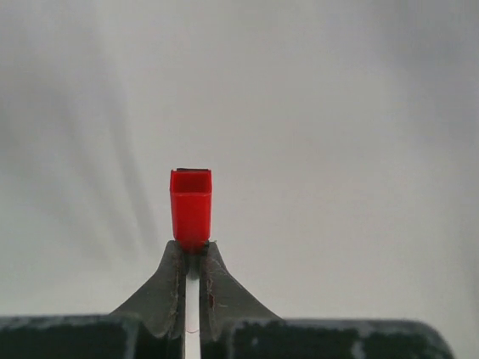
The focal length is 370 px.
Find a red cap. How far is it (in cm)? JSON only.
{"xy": [190, 182], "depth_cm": 11.5}
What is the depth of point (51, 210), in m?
0.199
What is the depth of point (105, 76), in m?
0.219
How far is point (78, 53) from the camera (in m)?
0.213
